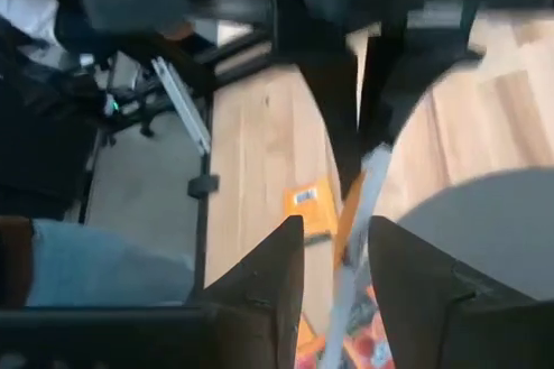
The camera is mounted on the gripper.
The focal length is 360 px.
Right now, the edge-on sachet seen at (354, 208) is 4.1 cm from the gripper tips.
